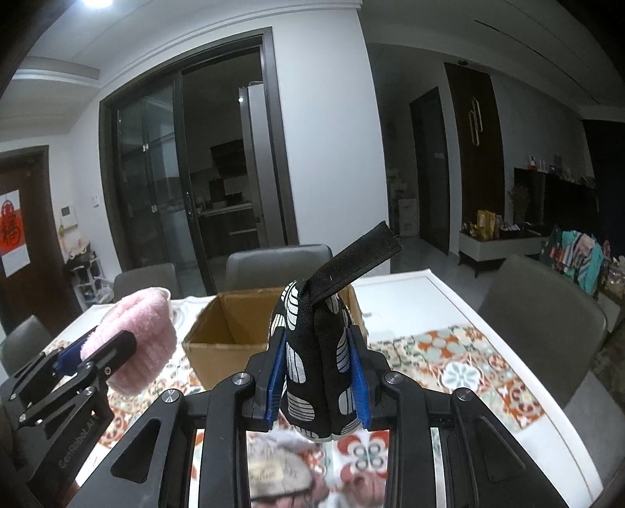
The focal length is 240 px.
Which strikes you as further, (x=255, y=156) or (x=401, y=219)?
(x=401, y=219)

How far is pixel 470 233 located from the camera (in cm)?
210.6

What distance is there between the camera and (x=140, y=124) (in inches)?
50.02

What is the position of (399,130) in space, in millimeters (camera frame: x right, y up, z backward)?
(1268, 2125, -3089)

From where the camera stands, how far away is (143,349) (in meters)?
0.136

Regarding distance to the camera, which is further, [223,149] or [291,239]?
[223,149]

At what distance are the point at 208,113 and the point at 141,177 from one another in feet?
7.277

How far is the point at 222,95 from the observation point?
2.531 metres

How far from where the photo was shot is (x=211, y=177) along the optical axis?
3.389 m

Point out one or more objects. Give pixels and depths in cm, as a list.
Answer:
- black strap [352,262]: 7.8 cm
- box [231,328]: 41.9 cm

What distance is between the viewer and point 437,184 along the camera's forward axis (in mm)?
2716

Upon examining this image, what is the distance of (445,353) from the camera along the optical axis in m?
0.388

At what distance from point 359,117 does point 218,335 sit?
56.13 inches

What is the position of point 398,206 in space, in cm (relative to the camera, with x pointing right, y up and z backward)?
(122.6, 93.1, -337.2)

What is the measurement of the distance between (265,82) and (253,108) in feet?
0.848

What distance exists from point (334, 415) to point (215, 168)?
13.025ft

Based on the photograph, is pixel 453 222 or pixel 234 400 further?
pixel 453 222

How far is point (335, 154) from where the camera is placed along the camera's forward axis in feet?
4.395
